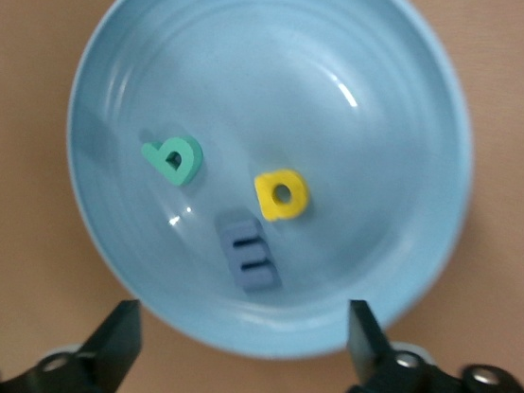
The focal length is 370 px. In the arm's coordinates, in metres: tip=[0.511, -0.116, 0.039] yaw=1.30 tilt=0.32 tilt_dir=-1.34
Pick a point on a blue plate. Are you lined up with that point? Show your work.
Blue plate: at (270, 51)
Spot straight below the gripper: (267, 269)
Offset right in the picture ≈ 0.001 m
Offset up in the picture ≈ 0.112 m
Picture right, in the arm's axes = (cos(yaw), sin(yaw)) = (cos(1.30), sin(1.30)) = (0.267, 0.964)
Picture up, in the arm's axes = (-sin(yaw), cos(yaw)) = (-0.964, 0.267)
Move = offset right × picture right + offset up × picture up = 0.001 × (0.267, 0.964) + 0.112 × (-0.964, 0.267) = (-0.108, 0.031) m
New position = tip + move = (0.511, -0.116) + (-0.108, 0.031) = (0.403, -0.085) m
Length of the move = √((-0.108)² + 0.031²) = 0.112 m
Lined up (within 0.02 m)? 0.112 ≥ 0.02, so no
